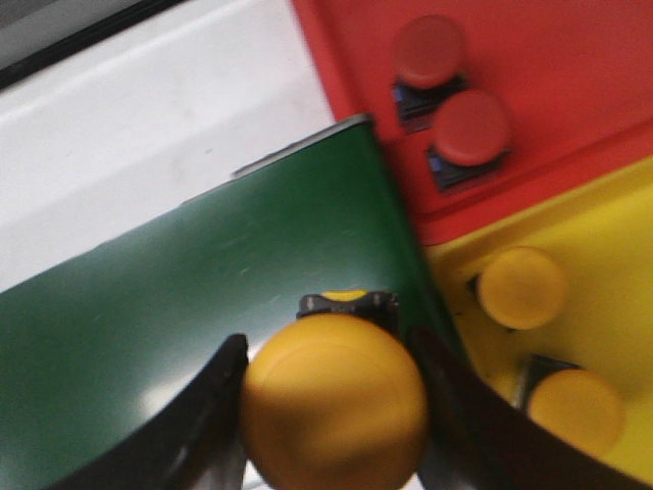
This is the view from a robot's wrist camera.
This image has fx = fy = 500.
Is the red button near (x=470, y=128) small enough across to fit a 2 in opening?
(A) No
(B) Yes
B
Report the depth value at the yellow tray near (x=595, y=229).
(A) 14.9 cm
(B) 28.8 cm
B
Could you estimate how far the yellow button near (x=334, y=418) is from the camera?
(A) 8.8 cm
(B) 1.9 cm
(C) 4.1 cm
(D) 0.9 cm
A
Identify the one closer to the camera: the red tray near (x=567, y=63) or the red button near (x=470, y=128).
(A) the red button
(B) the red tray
A
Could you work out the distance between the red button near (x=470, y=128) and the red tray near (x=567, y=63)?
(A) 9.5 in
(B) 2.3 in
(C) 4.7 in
C
